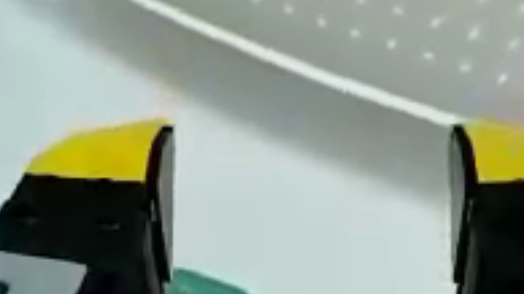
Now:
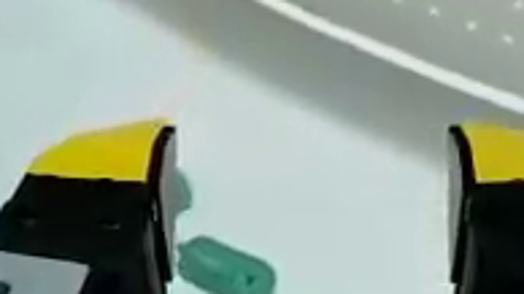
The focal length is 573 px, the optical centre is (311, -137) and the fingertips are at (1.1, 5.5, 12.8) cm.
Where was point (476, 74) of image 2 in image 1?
[434, 102]
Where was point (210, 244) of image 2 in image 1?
[187, 275]
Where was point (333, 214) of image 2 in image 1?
[306, 242]
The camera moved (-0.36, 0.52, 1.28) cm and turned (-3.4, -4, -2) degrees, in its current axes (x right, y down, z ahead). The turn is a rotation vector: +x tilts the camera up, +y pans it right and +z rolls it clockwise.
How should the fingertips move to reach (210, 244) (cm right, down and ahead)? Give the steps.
Match in image 1: (187, 275)
Lens distortion: too large to triangulate
Estimated depth: about 20.9 cm
Right of the camera: about -4.5 cm
Down from the camera: about 16.8 cm
From the fingertips = (right, down, depth) - fingertips = (-4.5, 16.8, 20.9) - (1.1, 5.5, 12.8) = (-5.6, 11.3, 8.1) cm
Between the fingers? no
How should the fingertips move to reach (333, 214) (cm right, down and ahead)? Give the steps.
Match in image 1: (306, 242)
Lens distortion: too large to triangulate
Estimated depth: about 24.5 cm
Right of the camera: about 1.1 cm
Down from the camera: about 17.4 cm
From the fingertips = (right, down, depth) - fingertips = (1.1, 17.4, 24.5) - (1.1, 5.5, 12.8) = (0.0, 11.9, 11.7) cm
Between the fingers? no
